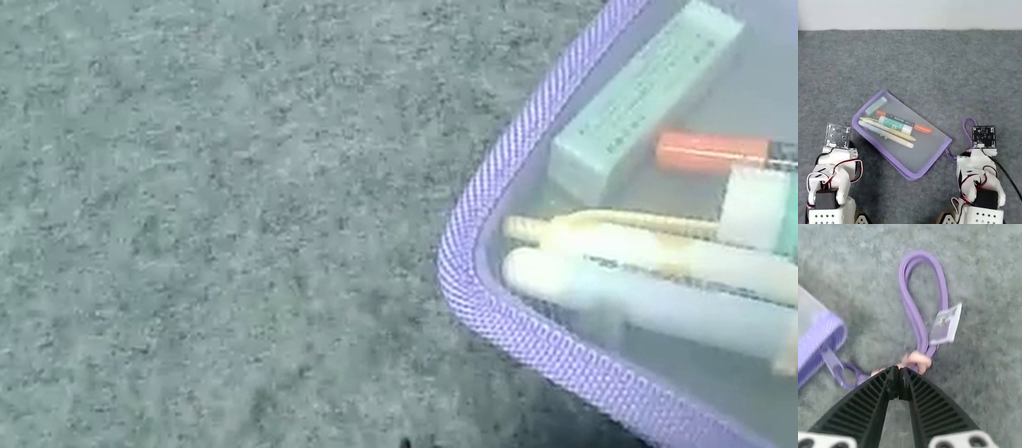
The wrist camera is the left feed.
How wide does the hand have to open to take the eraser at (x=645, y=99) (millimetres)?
18 mm
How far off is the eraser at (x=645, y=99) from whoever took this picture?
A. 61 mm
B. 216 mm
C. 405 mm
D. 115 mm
B
